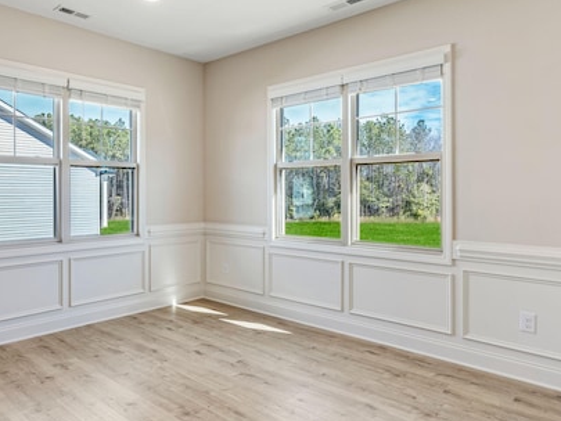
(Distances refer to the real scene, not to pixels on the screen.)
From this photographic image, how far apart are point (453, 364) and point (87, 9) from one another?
410 cm

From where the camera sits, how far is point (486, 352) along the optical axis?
3430 mm

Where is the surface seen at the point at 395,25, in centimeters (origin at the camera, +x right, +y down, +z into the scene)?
(94, -155, 369)

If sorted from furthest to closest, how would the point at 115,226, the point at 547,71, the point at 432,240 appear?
the point at 115,226
the point at 432,240
the point at 547,71

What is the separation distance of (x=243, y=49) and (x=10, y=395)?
3.85 metres

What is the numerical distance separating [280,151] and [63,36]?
2.43m

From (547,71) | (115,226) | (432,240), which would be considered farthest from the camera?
(115,226)

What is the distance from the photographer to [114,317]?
429cm

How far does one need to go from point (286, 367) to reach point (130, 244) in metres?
2.14

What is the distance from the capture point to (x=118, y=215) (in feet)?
14.5

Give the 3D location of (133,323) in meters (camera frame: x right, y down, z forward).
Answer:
(-1.45, 1.11, 4.18)

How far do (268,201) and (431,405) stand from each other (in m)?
2.42

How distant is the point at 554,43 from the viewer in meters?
3.05

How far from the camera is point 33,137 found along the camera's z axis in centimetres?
364

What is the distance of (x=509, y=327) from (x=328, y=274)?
1443mm

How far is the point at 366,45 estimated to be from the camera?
3854mm

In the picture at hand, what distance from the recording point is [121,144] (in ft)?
14.4

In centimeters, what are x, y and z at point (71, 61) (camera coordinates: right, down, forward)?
(-200, -142, 382)

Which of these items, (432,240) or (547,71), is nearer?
(547,71)

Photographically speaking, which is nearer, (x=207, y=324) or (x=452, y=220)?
(x=452, y=220)

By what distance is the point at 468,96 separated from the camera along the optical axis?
3.41 m

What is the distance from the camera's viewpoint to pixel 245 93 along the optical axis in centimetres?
476
